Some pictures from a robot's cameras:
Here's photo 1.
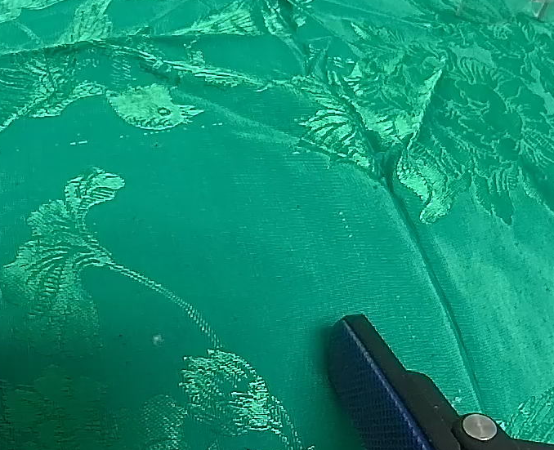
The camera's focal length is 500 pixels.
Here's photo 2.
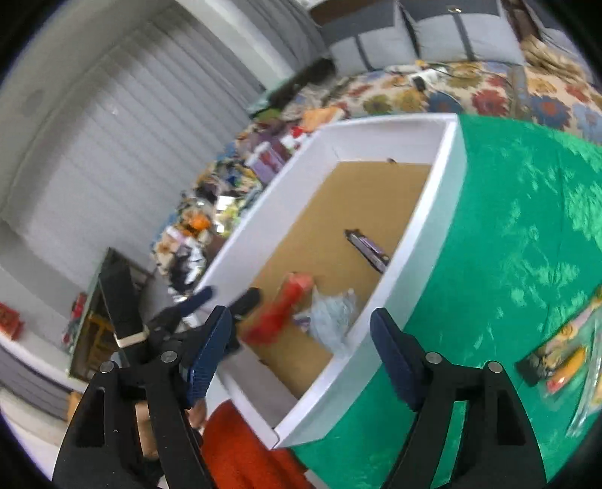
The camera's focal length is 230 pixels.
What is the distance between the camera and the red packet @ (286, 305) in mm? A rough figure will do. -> 349
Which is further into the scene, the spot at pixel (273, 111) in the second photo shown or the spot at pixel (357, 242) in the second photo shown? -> spot at pixel (273, 111) in the second photo shown
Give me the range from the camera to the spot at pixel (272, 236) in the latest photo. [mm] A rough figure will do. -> 471
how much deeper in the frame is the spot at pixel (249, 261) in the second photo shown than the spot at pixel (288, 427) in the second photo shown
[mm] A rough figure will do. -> 298
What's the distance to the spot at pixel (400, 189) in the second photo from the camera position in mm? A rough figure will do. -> 370
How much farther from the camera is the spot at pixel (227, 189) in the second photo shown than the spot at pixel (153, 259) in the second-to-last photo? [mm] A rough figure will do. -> 799
